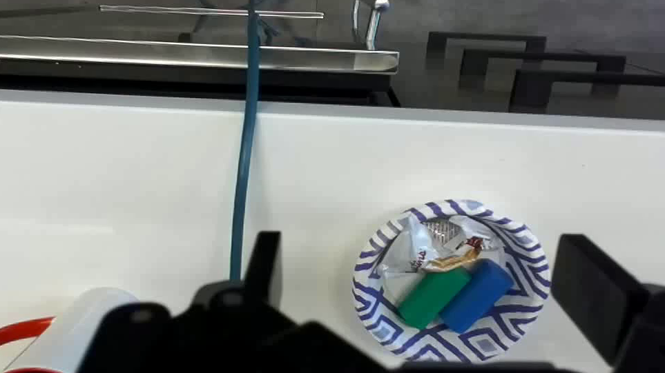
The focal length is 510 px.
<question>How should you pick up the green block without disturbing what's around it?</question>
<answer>Grip it gently and lift straight up.</answer>
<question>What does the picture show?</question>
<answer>A white surface seen from above, with a blue-and-white patterned bowl holding a green block, a blue block and some wrappers, a cup-like object at the lower left, a blue cable, and black gripper fingers in the foreground.</answer>
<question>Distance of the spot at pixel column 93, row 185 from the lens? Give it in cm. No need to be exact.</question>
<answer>40</answer>
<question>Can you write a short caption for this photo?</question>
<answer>A robot gripper reaches over a patterned bowl of blocks and wrappers.</answer>
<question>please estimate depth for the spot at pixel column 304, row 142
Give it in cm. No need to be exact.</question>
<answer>39</answer>
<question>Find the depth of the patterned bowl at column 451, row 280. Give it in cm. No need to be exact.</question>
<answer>40</answer>
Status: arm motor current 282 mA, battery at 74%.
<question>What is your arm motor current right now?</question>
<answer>282 mA</answer>
